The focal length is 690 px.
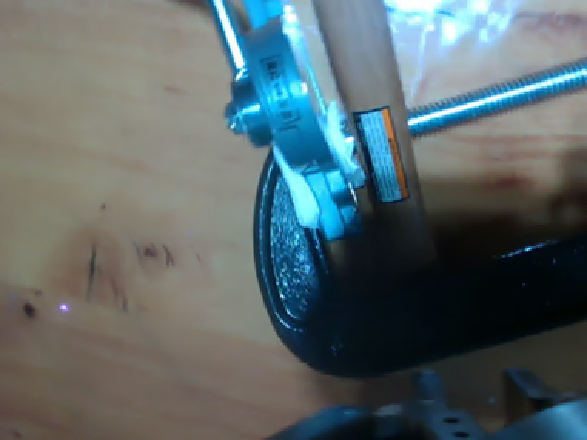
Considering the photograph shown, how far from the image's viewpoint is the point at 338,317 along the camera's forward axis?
38.5 centimetres

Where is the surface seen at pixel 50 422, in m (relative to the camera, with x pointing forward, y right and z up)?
(0.483, -0.162, -0.135)

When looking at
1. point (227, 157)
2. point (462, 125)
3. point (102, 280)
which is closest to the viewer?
point (462, 125)

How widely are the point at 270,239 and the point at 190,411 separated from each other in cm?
15.1

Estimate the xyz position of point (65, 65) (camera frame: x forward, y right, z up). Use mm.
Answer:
(427, -134, 91)

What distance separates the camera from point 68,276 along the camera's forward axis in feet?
1.502

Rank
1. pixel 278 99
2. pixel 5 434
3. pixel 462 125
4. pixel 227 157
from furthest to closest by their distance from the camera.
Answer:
pixel 5 434, pixel 227 157, pixel 462 125, pixel 278 99

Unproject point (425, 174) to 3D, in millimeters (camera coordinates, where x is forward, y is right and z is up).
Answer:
(410, 79, 27)

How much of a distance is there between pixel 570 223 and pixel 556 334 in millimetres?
70

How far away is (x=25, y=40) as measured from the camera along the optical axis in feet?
1.402

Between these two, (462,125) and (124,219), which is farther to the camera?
(124,219)

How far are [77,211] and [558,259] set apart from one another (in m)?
0.289

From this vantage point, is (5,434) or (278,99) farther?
(5,434)

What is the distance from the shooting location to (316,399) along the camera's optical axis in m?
0.451

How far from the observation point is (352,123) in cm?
34.8

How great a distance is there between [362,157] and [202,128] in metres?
0.113

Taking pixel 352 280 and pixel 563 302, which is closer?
pixel 563 302

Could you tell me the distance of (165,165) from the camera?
1.418ft

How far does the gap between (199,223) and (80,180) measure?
77mm

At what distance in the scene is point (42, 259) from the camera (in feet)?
1.502

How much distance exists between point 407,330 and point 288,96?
0.149 m

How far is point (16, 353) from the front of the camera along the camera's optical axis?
475 millimetres

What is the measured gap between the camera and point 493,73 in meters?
0.392
